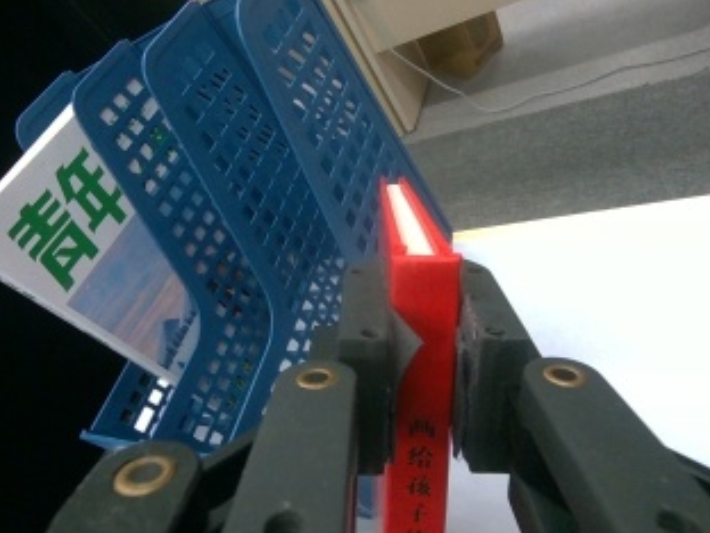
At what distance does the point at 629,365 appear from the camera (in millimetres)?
316

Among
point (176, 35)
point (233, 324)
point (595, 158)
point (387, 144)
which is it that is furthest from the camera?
point (595, 158)

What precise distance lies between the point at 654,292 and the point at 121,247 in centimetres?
38.6

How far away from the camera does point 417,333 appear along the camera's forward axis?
0.297 feet

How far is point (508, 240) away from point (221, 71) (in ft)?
0.89

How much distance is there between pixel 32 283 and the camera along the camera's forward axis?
12.85 inches

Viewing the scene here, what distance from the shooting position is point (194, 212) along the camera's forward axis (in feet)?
1.40

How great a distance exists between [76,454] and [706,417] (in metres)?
1.35

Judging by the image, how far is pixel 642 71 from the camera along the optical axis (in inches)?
57.25

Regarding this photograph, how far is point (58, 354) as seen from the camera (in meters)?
1.19

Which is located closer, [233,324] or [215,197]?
[215,197]

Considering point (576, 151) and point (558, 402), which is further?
point (576, 151)

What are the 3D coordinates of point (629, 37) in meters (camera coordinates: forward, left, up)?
(1.578, -0.896, 0.747)

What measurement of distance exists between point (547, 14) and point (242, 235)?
2001 millimetres

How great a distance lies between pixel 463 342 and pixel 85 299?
33.6cm

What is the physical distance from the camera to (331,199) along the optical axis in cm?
30.9

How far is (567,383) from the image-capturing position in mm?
70

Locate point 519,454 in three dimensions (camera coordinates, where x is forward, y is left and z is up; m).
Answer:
(0.073, -0.025, -0.028)

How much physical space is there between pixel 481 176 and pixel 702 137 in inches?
22.60

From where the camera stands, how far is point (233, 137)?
0.36m

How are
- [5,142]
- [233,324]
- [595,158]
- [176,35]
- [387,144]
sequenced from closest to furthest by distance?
[176,35]
[387,144]
[233,324]
[5,142]
[595,158]

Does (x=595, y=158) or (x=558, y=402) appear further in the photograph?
(x=595, y=158)

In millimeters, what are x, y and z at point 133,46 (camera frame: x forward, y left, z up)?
(393, 175, 174)
